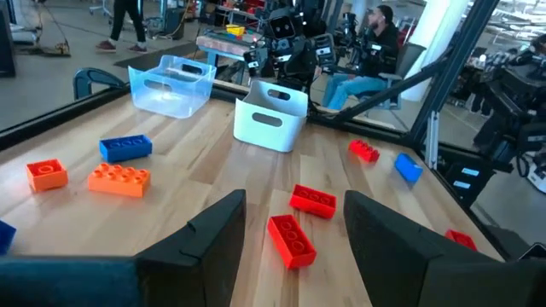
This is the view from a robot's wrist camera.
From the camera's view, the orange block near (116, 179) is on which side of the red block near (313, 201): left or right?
left

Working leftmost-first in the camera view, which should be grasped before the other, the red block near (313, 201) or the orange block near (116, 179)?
the orange block

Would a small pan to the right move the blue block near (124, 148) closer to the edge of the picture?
yes

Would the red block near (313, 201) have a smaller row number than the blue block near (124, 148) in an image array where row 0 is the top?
no

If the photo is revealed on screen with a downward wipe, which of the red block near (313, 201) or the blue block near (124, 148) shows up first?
the blue block

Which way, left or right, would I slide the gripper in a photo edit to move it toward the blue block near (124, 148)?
left

